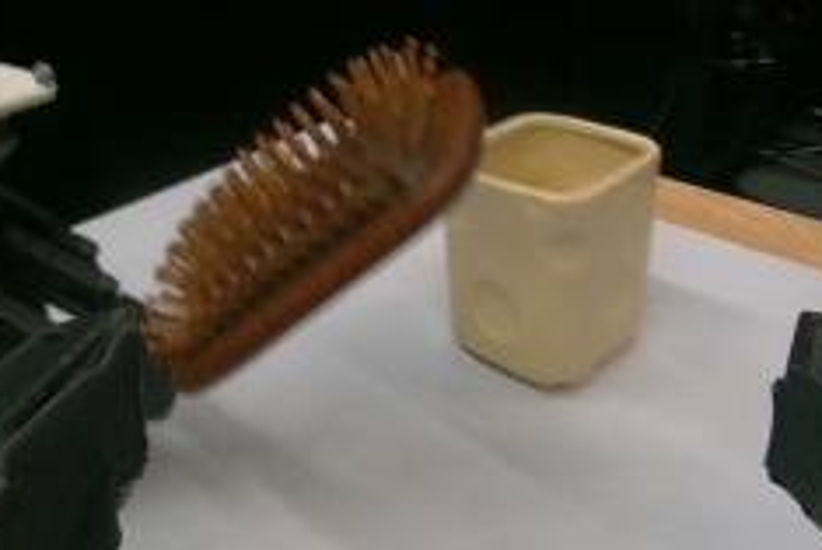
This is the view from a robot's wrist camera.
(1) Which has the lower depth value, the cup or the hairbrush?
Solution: the hairbrush
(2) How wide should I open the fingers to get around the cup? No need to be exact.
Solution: 98mm
